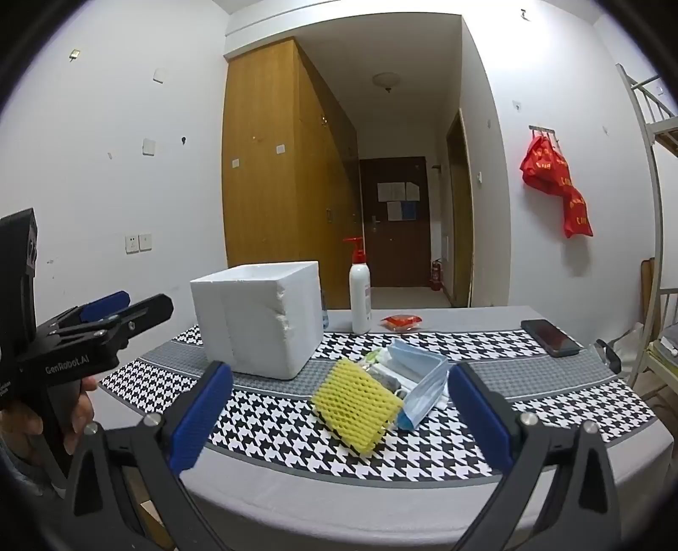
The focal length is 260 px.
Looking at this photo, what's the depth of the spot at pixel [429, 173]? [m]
3.50
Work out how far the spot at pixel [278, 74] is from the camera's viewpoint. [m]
1.35
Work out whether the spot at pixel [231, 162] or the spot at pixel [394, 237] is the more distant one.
spot at pixel [394, 237]
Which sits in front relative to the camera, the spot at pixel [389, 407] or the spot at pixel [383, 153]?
spot at pixel [389, 407]
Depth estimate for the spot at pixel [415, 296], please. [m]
3.44
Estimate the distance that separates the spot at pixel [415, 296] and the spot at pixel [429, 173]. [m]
1.88
